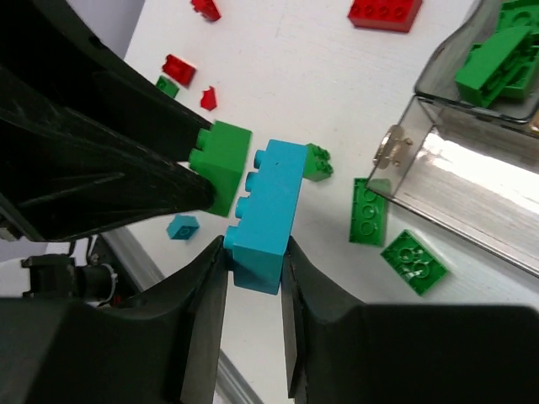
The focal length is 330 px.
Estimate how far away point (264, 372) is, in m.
0.380
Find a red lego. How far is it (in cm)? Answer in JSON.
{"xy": [379, 14], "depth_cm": 31.5}
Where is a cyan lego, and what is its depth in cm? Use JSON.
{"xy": [257, 243], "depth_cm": 12.0}
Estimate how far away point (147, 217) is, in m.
0.153
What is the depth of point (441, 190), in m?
0.286
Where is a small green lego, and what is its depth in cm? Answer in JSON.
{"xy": [416, 265], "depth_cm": 27.5}
